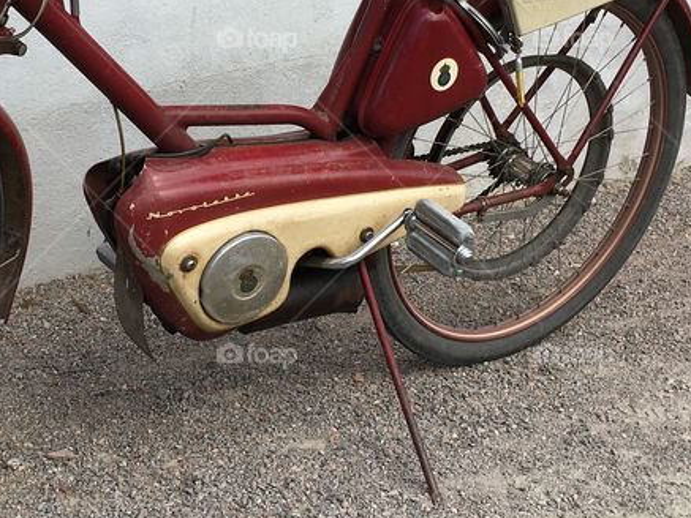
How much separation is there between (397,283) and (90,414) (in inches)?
29.9

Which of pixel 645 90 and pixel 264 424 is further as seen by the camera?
pixel 645 90

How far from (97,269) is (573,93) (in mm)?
1393

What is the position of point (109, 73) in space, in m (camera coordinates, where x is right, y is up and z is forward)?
(-0.46, 0.36, 2.39)

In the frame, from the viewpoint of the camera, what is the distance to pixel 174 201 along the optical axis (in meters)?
2.33

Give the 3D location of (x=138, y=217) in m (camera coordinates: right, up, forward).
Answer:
(-0.39, 0.08, 2.33)

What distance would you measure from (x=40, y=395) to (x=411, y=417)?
872mm

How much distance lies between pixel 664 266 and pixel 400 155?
133cm

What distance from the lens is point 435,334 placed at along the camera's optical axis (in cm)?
296

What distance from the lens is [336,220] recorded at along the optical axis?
2.53 metres

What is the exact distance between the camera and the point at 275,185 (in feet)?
8.02

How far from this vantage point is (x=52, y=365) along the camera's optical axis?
119 inches

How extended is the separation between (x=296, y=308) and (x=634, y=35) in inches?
44.0

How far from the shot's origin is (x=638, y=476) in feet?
8.85

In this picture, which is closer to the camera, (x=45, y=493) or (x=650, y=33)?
(x=45, y=493)

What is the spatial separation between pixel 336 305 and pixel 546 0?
0.80 m

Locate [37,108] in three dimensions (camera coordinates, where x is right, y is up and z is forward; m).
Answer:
(-0.82, 0.40, 3.20)

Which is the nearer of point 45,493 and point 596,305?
point 45,493

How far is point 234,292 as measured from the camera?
2.41m

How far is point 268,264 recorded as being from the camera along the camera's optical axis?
7.98 feet

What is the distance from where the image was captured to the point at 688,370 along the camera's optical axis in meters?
3.16
